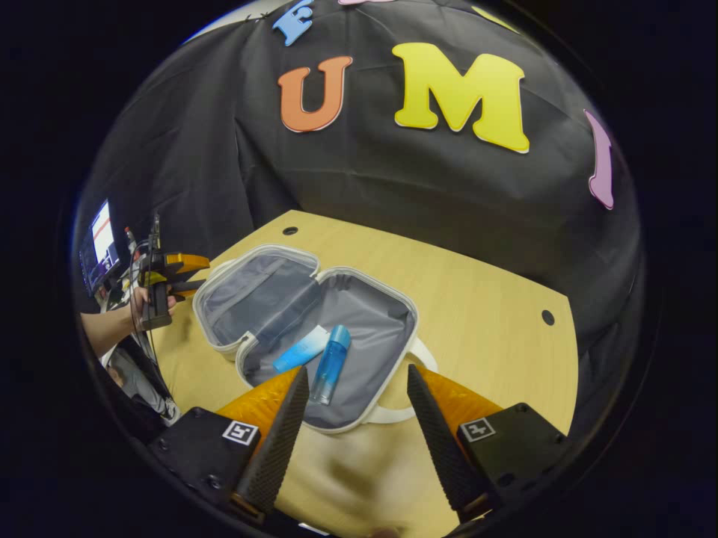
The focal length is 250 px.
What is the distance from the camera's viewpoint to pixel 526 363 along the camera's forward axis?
0.376m

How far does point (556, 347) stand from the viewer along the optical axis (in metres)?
0.389

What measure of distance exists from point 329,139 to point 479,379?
2.386ft

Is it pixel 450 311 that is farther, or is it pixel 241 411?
pixel 450 311

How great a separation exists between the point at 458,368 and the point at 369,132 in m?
0.654

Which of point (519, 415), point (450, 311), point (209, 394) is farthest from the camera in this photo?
point (450, 311)

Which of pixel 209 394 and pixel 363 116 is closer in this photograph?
pixel 209 394

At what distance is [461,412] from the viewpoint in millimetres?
88

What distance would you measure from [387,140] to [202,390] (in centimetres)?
77.2

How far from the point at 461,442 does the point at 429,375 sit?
0.064 meters

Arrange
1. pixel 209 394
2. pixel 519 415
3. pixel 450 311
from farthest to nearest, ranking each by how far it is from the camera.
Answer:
1. pixel 450 311
2. pixel 209 394
3. pixel 519 415

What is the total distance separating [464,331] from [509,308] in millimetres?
150

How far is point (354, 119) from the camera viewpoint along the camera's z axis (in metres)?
0.534

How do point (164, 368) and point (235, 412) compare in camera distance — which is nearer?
point (235, 412)

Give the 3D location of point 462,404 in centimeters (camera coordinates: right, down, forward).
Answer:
(5.2, 7.3, 9.4)

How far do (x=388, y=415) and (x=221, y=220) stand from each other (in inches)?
31.63

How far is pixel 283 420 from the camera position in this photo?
0.283ft

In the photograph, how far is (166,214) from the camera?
0.692 metres

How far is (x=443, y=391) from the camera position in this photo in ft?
0.355

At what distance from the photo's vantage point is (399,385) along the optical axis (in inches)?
14.45

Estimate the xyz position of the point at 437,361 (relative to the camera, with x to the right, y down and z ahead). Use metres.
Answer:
(0.147, 0.189, 0.406)

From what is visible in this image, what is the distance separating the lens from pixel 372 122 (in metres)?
0.538

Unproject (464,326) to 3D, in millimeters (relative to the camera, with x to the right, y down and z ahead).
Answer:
(223, 132, 467)
